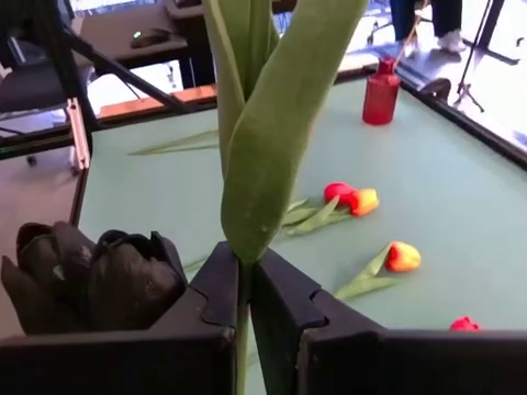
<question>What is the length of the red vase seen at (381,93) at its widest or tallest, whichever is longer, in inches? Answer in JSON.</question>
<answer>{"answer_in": 5.1}</answer>
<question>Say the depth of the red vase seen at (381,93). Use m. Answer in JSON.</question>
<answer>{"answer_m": 0.683}</answer>
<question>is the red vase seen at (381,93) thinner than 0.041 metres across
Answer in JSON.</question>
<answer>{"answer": false}</answer>
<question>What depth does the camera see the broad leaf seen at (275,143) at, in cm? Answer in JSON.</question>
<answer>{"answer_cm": 8.1}</answer>
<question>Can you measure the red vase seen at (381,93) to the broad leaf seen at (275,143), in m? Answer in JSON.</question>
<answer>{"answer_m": 0.699}</answer>
